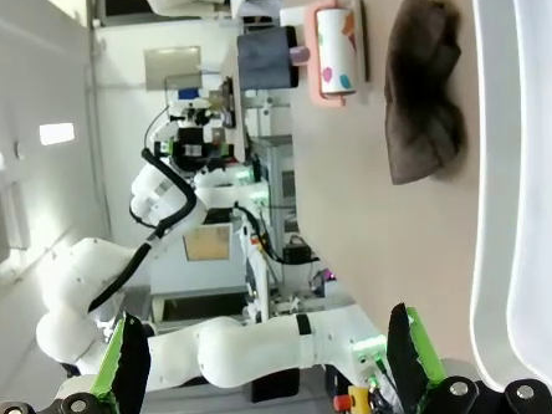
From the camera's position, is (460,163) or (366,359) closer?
(460,163)

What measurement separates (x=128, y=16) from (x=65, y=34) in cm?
86.0

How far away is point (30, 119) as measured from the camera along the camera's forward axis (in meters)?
3.314

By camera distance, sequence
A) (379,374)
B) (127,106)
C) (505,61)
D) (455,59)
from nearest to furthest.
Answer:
(505,61)
(455,59)
(379,374)
(127,106)

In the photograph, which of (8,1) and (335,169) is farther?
(8,1)

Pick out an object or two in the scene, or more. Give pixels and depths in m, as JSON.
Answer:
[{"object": "cloth", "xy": [422, 100], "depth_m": 0.370}]

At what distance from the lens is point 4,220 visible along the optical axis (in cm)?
279.0

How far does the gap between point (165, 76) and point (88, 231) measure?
1965mm

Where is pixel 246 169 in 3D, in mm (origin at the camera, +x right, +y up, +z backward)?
(-172, 220, -2688)

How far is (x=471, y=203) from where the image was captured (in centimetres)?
34.9

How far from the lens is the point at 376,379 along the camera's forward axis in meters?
0.866

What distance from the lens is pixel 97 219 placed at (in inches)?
194.73

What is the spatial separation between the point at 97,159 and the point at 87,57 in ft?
3.946

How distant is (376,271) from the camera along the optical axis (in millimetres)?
583

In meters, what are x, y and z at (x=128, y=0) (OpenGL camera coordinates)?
(-1.683, 2.374, -4.681)

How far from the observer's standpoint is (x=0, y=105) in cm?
278.6

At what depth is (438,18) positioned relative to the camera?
34.0 cm

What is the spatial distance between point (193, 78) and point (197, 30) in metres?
0.574
